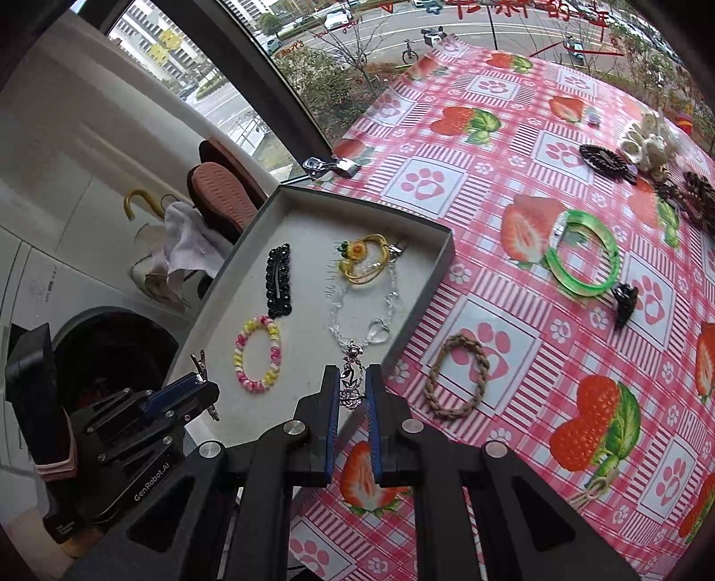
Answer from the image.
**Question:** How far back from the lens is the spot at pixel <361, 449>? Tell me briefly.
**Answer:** 20.1 cm or so.

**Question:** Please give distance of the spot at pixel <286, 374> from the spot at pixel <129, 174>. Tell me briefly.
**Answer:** 73.9 cm or so.

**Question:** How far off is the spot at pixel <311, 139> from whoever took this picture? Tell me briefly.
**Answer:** Maybe 67.7 cm.

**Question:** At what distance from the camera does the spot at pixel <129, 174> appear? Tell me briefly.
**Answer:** It's 50.8 cm away.

